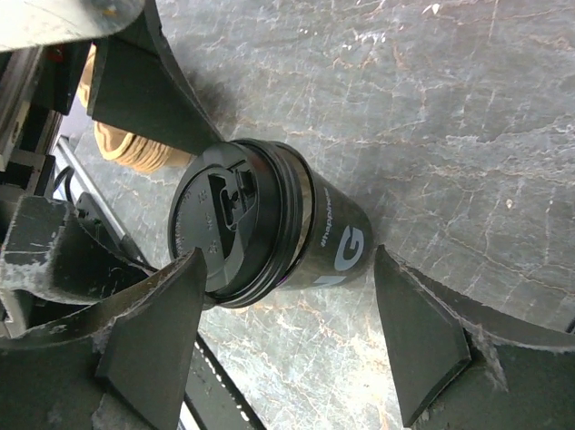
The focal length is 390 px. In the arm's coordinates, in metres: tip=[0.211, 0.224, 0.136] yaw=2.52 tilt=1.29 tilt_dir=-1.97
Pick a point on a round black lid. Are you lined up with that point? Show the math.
Round black lid: at (223, 216)
Where the gripper would land if lowered straight down: (416, 292)
Error right in the image ~ -0.051 m
Error up in the image ~ 0.030 m
Image right, in the arm's axes = (cos(yaw), sin(yaw)) = (cos(2.52), sin(2.52)) = (-0.813, 0.582)
Image up, in the arm's axes = (-sin(yaw), cos(yaw)) = (-0.582, -0.813)
Move = error right * image right + error up * image up = -0.051 * (-0.813, 0.582) + 0.030 * (-0.582, -0.813) = (0.024, -0.054) m
Target = tip + move = (0.211, 0.224) + (0.024, -0.054) = (0.235, 0.170) m
Length of the move = sqrt(0.024**2 + (-0.054)**2) = 0.059 m
Lined up (within 0.02 m)? 0.059 >= 0.02, so no
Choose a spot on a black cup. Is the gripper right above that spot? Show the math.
Black cup: at (280, 232)
Where the gripper would land if lowered straight down: (416, 292)
Error right in the image ~ -0.021 m
Error up in the image ~ 0.018 m
Image right, in the arm's axes = (cos(yaw), sin(yaw)) = (cos(2.52), sin(2.52)) = (-0.813, 0.582)
Image up, in the arm's axes = (-sin(yaw), cos(yaw)) = (-0.582, -0.813)
Move = error right * image right + error up * image up = -0.021 * (-0.813, 0.582) + 0.018 * (-0.582, -0.813) = (0.007, -0.027) m
Target = tip + move = (0.211, 0.224) + (0.007, -0.027) = (0.218, 0.197) m
Length of the move = sqrt(0.007**2 + (-0.027)**2) = 0.028 m
Lined up (within 0.02 m)? 0.028 >= 0.02, so no
